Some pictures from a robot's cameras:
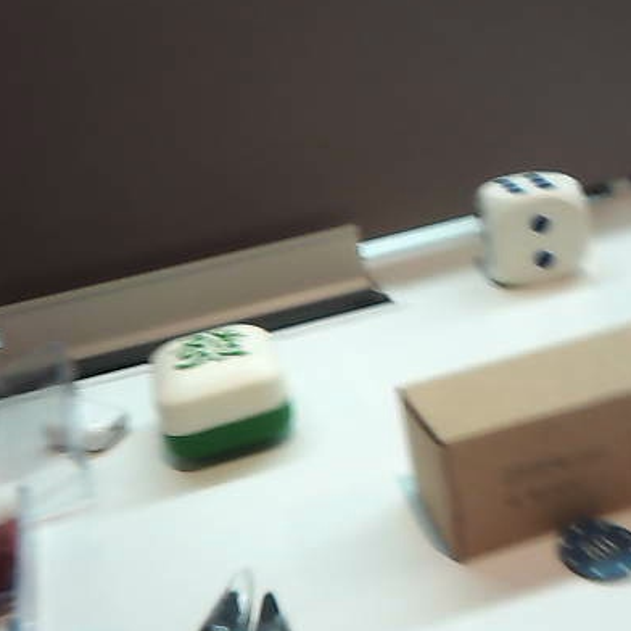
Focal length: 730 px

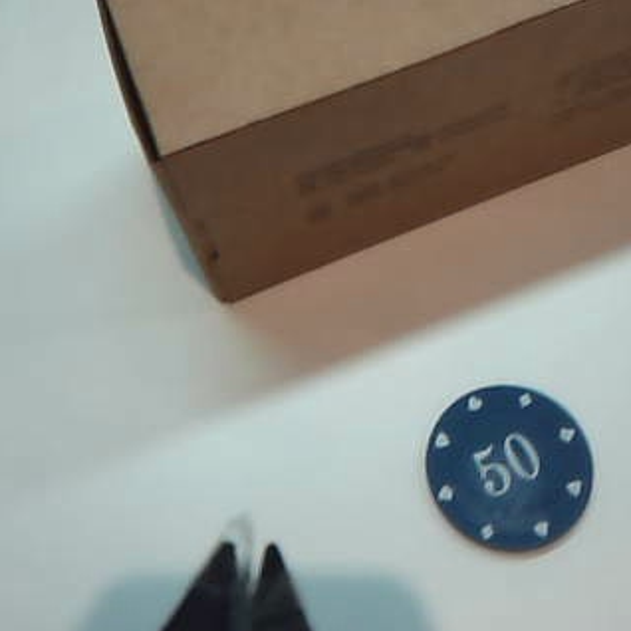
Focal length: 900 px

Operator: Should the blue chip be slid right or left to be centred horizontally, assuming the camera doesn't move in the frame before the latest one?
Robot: left
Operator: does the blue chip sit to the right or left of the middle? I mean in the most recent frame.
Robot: right
